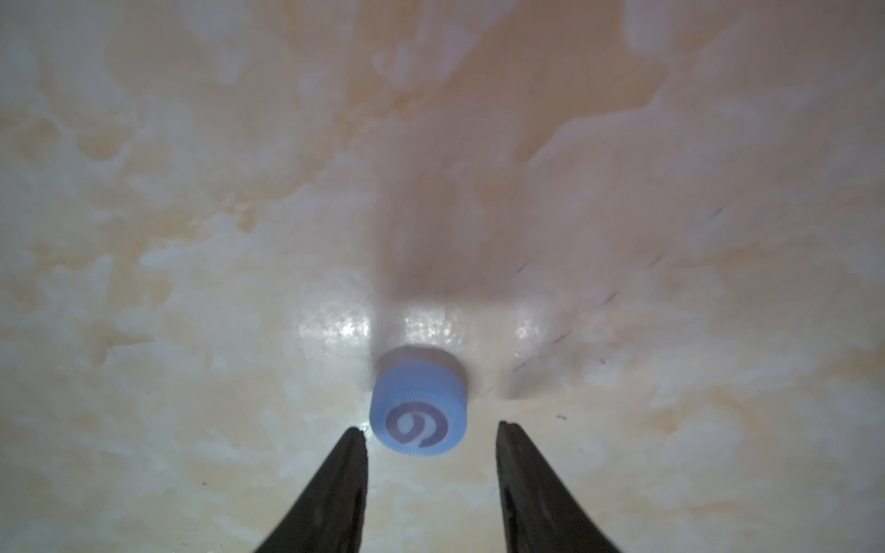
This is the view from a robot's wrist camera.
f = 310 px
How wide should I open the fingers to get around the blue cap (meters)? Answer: approx. 0.029 metres
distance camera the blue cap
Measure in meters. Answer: approx. 0.090 metres
